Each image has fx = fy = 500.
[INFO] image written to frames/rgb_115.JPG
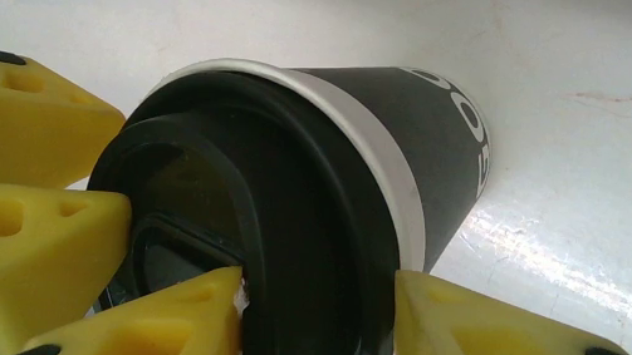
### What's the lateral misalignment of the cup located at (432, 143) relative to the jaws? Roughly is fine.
Right: 29 mm.

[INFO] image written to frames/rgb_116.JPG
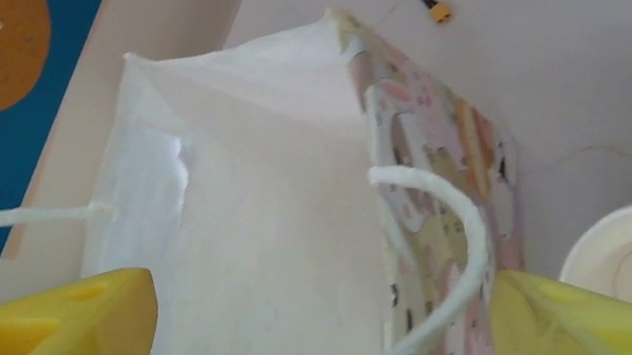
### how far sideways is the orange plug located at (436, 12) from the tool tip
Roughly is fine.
Right: 99 mm.

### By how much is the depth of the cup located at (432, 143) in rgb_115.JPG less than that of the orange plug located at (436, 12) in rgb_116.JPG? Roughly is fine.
298 mm.

